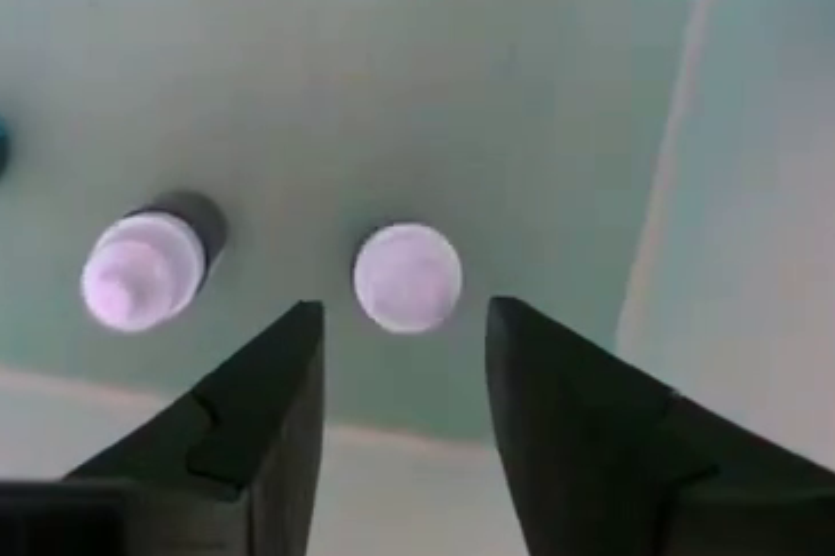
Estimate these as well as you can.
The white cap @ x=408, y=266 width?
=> 1.8 centimetres.
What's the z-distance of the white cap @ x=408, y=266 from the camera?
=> 12.0 centimetres.
